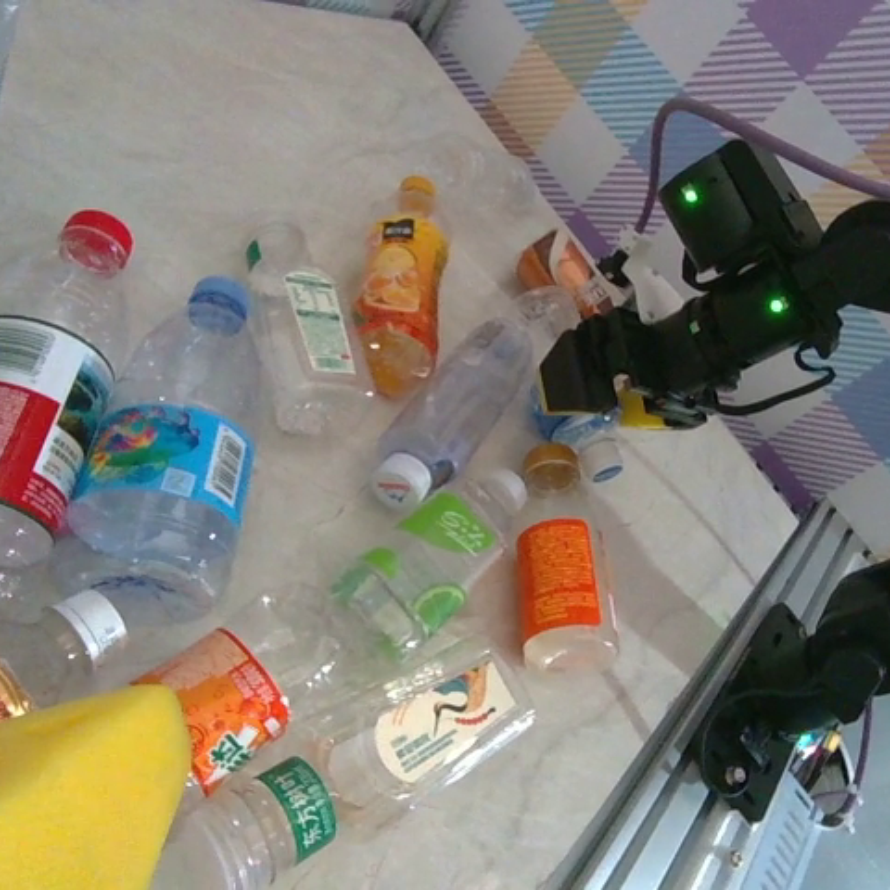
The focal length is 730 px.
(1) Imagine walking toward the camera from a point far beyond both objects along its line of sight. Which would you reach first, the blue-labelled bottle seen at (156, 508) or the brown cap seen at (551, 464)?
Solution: the brown cap
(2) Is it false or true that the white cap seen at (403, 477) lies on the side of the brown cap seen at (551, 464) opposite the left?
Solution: false
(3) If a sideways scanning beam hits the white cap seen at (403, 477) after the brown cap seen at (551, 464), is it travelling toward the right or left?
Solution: left
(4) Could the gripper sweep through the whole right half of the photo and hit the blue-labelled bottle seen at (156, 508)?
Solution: no
